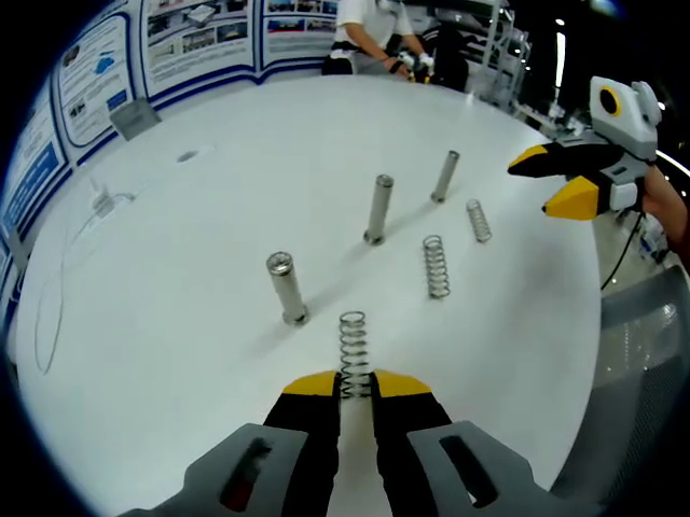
Question: I'd like the distance from the camera to the spot at pixel (203, 312).
Answer: 0.134 m.

Question: I'd like the distance from the camera to the spot at pixel (467, 329).
Answer: 0.141 m.

Question: I'd like the distance from the camera to the spot at pixel (238, 349).
Answer: 0.123 m.

Question: I'd like the distance from the camera to the spot at pixel (382, 297).
Answer: 0.153 m.

Question: I'd like the distance from the camera to the spot at pixel (357, 199).
Answer: 0.215 m.

Question: I'd like the distance from the camera to the spot at pixel (339, 92).
Answer: 0.557 m.

Question: What is the distance between the camera and the spot at pixel (178, 158)?
Answer: 0.274 m.

